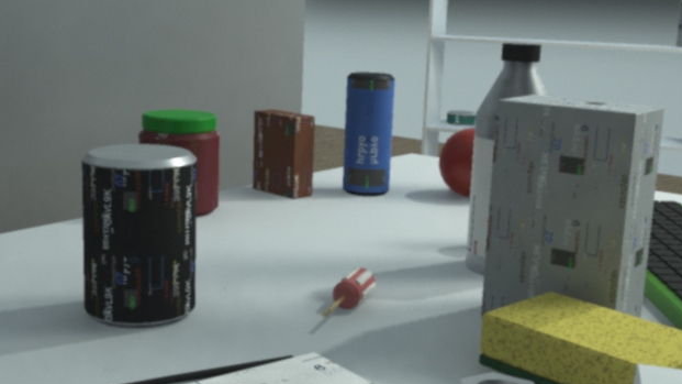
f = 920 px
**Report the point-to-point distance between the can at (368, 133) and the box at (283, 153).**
3.8 inches

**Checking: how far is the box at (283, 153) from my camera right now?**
39.1 inches

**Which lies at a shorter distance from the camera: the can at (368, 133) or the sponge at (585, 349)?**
the sponge

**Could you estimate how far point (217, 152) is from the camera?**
35.5 inches

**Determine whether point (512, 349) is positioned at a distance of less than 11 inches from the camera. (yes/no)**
no

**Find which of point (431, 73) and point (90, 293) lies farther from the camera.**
point (431, 73)

